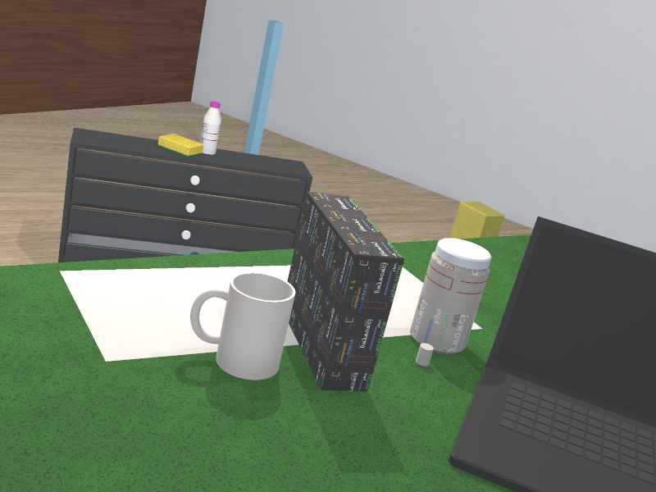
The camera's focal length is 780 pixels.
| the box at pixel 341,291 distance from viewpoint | 83.6 cm |
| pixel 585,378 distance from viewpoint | 96.0 cm |
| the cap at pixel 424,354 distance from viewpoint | 96.9 cm |
